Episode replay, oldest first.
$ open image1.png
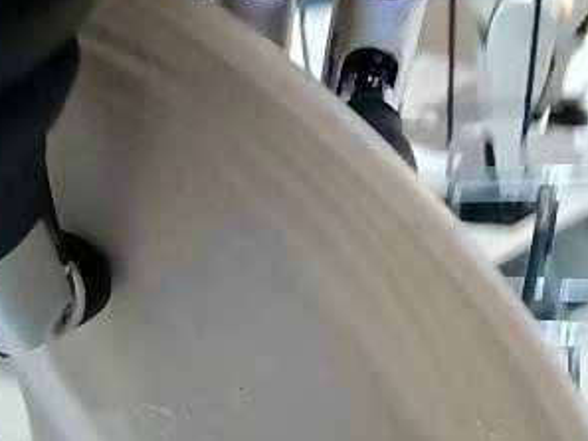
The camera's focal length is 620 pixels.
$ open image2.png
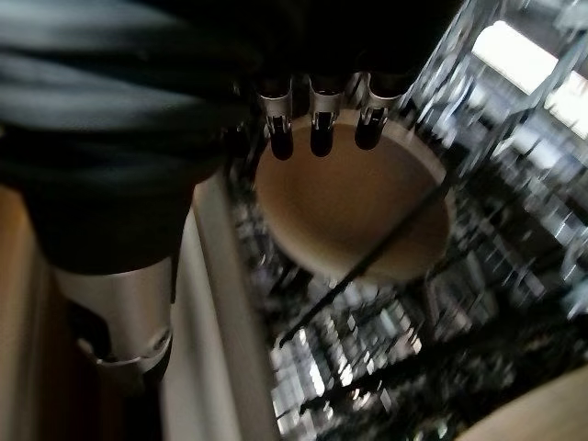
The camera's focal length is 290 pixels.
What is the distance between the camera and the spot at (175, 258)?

4.0 in

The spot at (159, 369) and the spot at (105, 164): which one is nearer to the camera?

the spot at (105, 164)

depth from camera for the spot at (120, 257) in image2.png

3.4 in

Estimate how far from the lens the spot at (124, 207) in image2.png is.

2.8 in

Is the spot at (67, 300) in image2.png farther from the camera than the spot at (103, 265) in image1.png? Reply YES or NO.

NO

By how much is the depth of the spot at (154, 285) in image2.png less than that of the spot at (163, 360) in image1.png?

1.2 in

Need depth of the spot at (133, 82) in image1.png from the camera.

3.4 in

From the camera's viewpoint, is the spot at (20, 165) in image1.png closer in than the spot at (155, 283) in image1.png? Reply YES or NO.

YES

